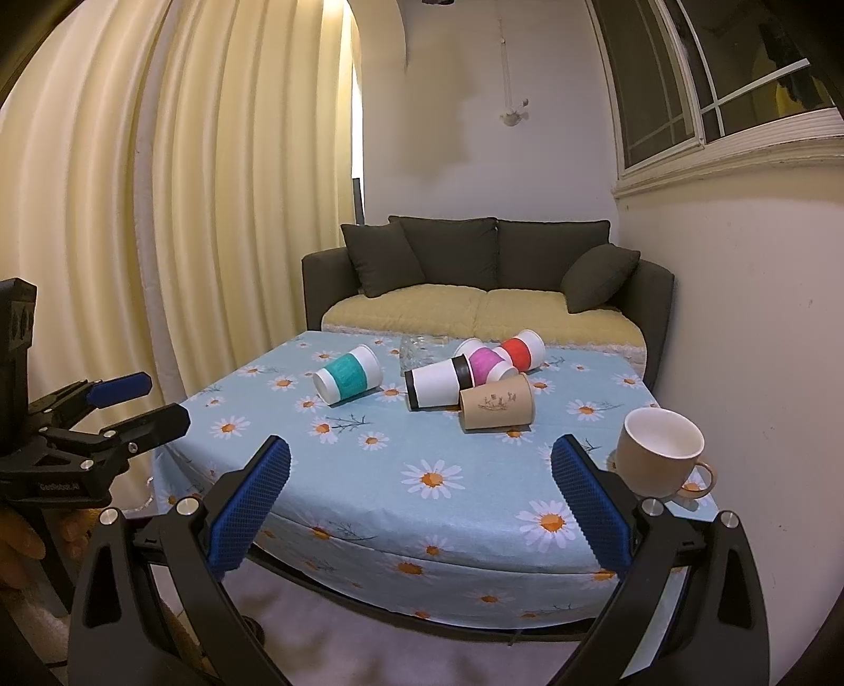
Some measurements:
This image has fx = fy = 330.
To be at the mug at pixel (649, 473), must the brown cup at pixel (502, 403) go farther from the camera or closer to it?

closer

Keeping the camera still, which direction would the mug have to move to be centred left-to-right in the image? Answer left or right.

left

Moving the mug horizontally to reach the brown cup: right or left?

left

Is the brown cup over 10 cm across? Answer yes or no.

No.

